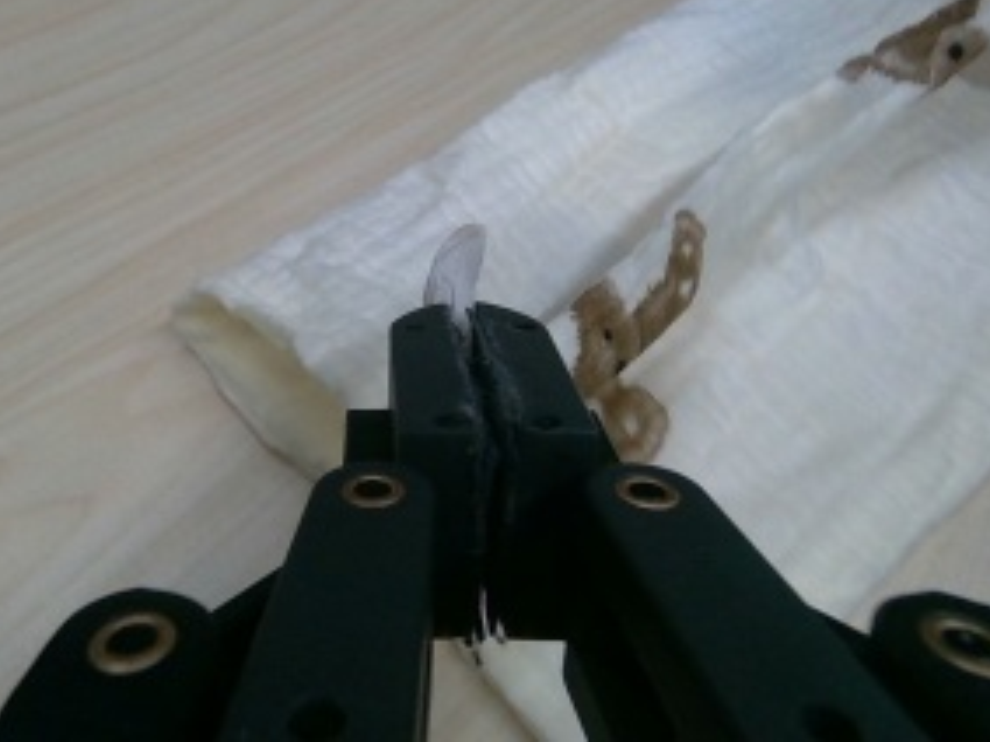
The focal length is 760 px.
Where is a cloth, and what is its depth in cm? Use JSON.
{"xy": [911, 215], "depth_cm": 24.1}
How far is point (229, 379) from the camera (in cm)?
18.8
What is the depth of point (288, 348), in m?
0.18
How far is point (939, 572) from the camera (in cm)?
17.0
